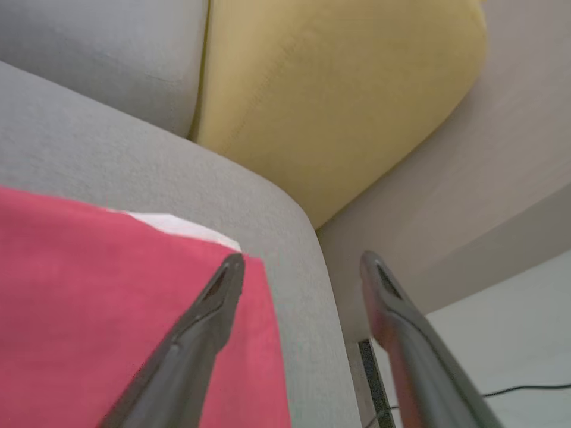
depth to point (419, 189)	48.7 centimetres.
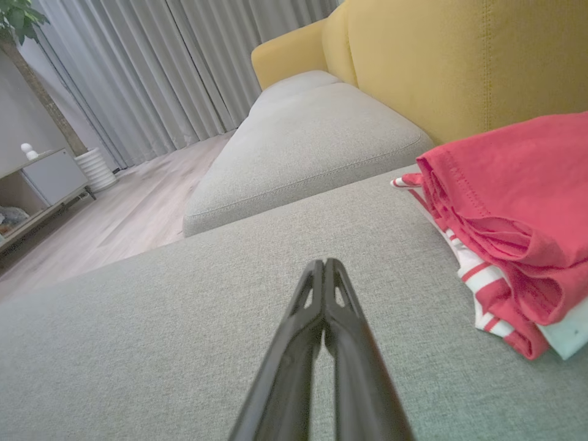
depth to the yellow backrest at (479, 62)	45.4 centimetres.
